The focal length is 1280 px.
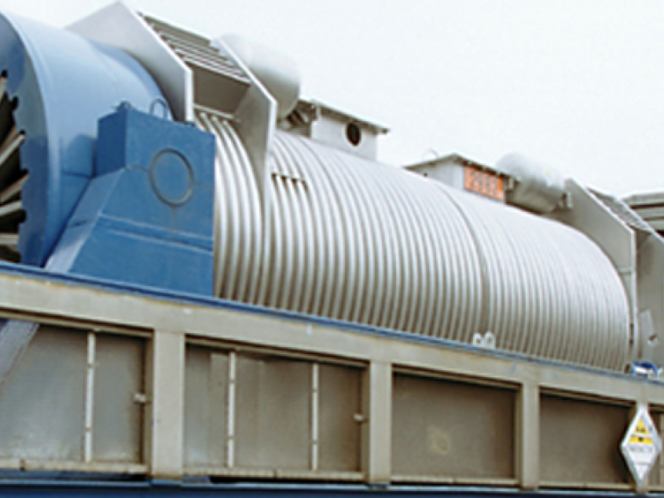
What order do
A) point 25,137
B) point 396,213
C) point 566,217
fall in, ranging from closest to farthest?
point 25,137, point 396,213, point 566,217

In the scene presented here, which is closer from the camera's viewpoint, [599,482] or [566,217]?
[599,482]

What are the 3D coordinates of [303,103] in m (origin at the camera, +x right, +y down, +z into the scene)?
(-0.27, -1.39, 12.23)

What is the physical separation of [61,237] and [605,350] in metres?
7.42

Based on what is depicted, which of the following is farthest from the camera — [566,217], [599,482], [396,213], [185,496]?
[566,217]

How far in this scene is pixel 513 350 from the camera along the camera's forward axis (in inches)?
472

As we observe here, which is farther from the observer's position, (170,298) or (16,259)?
(16,259)

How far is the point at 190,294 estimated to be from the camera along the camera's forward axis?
22.2ft

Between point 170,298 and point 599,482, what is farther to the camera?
point 599,482

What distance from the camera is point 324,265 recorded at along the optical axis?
9.92 metres

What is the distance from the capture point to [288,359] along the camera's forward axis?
716 centimetres

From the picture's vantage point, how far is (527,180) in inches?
578

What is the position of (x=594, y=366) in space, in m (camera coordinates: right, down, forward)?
(2.71, 1.22, 13.34)

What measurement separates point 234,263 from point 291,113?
136 inches

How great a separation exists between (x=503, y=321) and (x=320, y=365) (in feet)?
15.5

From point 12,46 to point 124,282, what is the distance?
2351 mm

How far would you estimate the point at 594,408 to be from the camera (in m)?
9.50

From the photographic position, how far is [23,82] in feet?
26.7

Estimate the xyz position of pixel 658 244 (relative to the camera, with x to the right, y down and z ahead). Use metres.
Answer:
(3.71, -0.05, 14.72)

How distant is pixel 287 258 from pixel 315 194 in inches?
34.8

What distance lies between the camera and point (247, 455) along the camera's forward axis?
6895 millimetres

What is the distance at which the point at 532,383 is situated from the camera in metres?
8.79

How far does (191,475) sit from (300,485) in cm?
74
